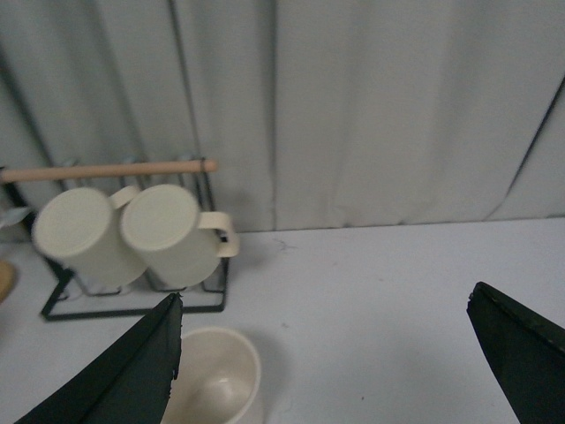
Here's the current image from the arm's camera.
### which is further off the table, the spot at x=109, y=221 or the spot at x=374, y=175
spot at x=109, y=221

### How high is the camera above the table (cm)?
36.2

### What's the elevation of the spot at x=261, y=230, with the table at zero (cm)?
0.0

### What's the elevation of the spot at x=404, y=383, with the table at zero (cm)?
0.0

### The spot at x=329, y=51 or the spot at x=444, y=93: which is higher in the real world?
spot at x=329, y=51

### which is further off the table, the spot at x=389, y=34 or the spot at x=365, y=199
spot at x=389, y=34

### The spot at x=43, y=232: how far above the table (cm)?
15.2

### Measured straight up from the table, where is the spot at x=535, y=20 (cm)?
29.2

